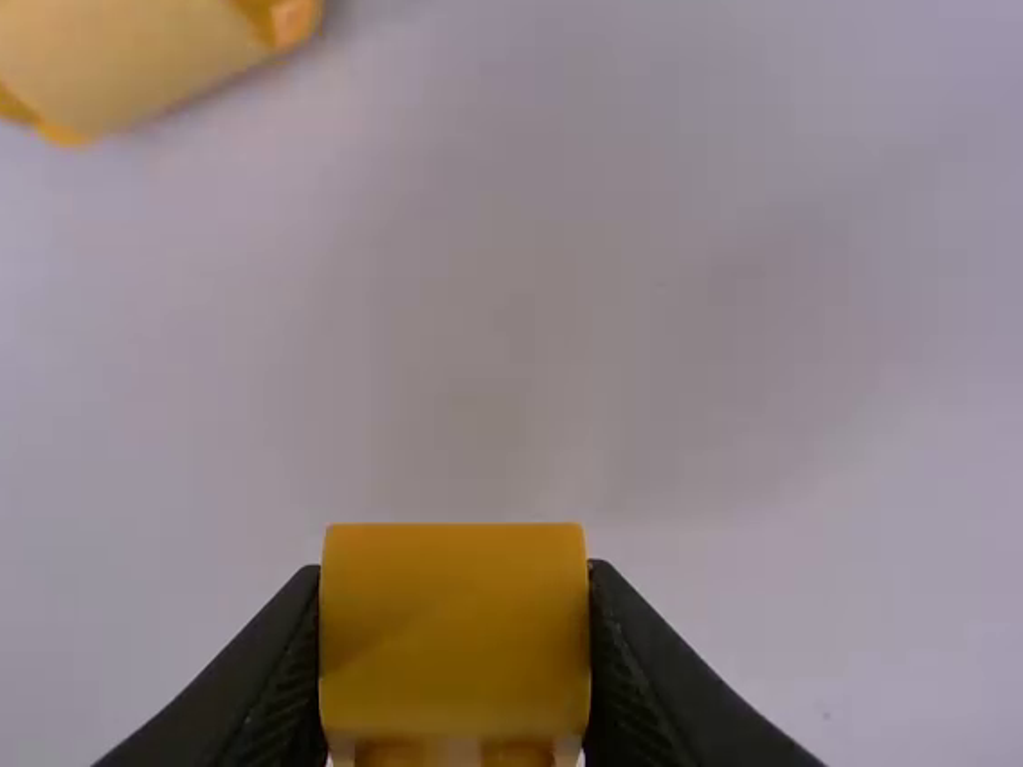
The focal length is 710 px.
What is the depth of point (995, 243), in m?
0.14
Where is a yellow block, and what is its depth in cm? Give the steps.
Location: (454, 623)
Endpoints: (321, 645), (588, 645)
Size in the image = 588 - 321 = 267 px
Real size ≈ 3.1 cm
Distance = focal length · real size / size in the image = 710 · 3.1 / 267 = 8.2 cm
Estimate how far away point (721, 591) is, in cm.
17.8
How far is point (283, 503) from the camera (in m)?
0.17
